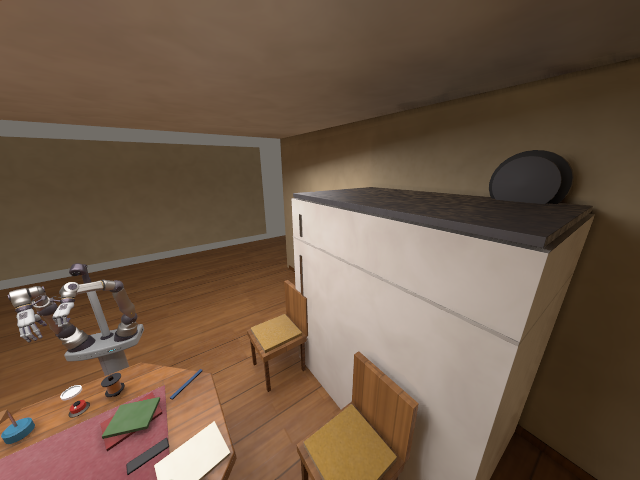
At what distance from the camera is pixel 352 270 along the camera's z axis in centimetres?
166.7

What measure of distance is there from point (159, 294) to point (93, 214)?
121.88 inches

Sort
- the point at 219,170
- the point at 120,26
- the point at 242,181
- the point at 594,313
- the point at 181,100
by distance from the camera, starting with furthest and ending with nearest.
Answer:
the point at 242,181 > the point at 219,170 > the point at 181,100 > the point at 594,313 > the point at 120,26

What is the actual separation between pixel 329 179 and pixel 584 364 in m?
3.110

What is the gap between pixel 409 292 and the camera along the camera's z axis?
4.220 ft

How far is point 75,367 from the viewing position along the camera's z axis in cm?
268.7

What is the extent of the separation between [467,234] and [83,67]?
7.226 ft

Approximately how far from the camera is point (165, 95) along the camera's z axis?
1759mm

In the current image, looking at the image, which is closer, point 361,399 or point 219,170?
point 361,399

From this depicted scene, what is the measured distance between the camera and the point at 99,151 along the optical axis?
5172 millimetres

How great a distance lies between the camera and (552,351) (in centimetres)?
170.0

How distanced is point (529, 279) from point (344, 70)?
4.572 ft

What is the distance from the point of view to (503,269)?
0.904 metres

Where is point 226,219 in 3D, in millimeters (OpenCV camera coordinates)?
(-2959, -649, 7165)

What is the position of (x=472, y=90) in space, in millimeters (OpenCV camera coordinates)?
(1144, -1122, 1699)

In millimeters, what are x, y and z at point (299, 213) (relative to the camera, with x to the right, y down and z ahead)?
(-194, -251, 2148)

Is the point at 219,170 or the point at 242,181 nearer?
the point at 219,170

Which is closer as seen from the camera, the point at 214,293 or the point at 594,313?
the point at 594,313

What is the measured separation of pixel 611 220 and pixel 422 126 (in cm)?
148.4

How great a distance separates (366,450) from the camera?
56.68 inches

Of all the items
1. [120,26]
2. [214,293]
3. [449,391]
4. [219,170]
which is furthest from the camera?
[219,170]

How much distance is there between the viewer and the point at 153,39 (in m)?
0.993

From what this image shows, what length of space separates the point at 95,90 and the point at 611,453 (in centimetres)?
441.3
